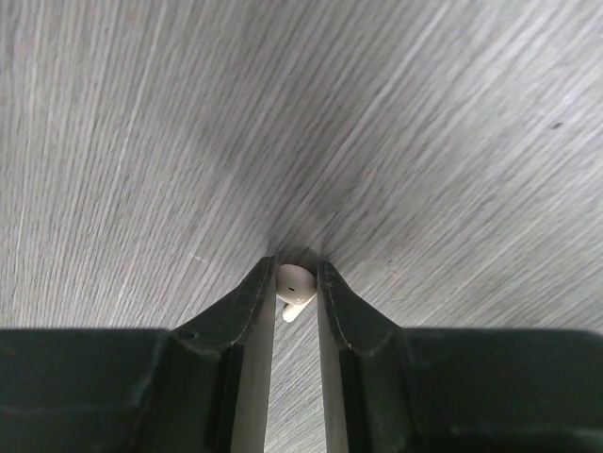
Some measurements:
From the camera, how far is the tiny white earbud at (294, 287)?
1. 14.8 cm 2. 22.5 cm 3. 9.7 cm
1
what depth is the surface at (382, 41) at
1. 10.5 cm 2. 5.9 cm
1
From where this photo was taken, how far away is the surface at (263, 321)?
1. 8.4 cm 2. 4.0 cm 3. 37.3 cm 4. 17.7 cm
1
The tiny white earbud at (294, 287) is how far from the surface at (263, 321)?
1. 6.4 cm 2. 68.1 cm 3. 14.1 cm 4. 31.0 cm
1
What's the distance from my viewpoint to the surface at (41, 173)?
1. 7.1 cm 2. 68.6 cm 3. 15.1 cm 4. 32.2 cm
3
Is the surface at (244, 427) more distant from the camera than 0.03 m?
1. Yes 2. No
1
